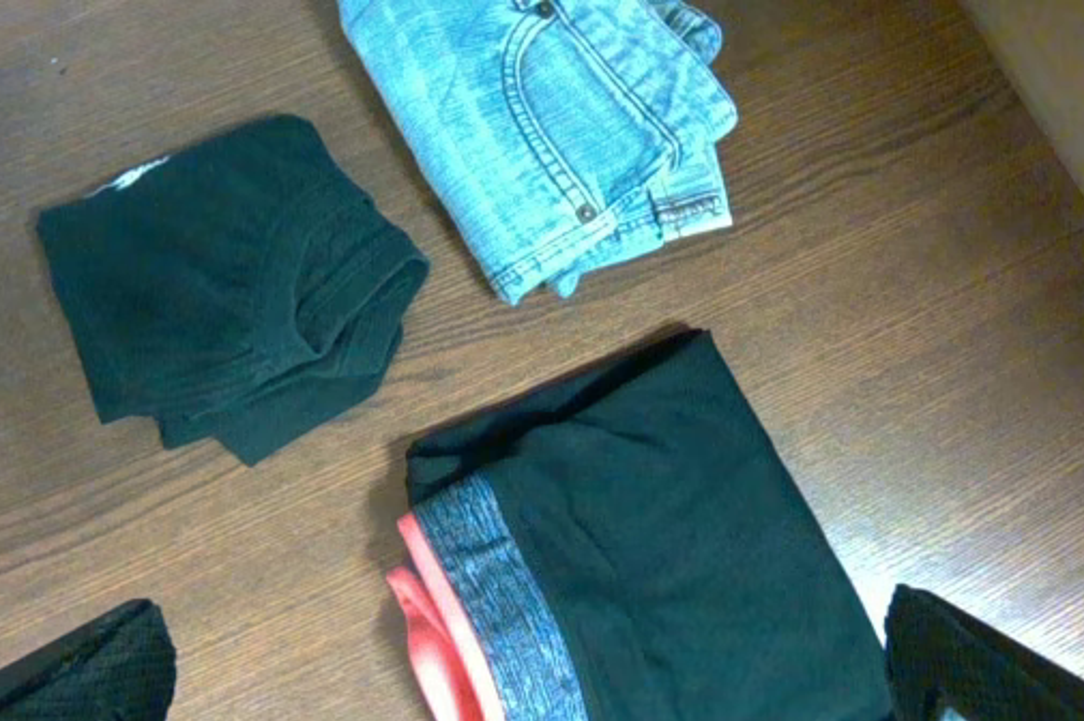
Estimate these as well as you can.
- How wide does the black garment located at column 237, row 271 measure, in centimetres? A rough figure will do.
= 17
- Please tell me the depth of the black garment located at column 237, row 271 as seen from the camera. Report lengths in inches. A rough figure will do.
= 13
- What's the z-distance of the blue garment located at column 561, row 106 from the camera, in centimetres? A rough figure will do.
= 35
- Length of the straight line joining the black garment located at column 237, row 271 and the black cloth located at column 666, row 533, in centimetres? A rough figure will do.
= 24
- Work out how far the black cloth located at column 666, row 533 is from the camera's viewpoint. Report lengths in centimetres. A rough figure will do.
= 34
